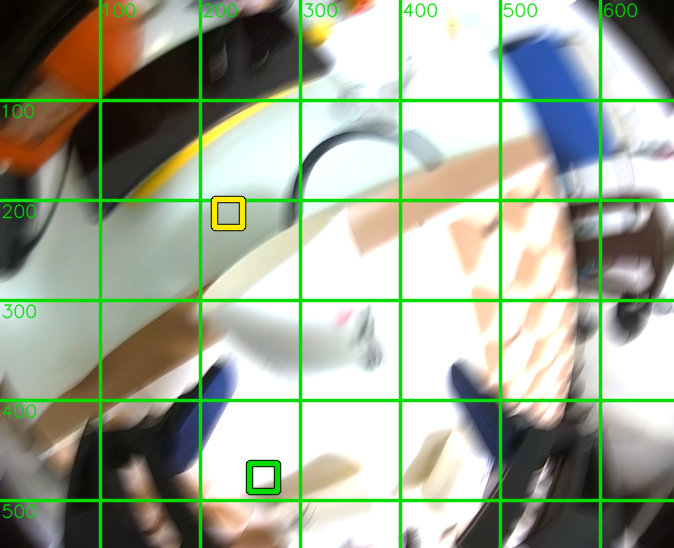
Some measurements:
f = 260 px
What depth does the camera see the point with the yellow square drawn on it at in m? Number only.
0.116

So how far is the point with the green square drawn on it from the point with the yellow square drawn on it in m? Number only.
0.185

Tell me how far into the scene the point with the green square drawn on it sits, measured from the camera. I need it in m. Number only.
0.150

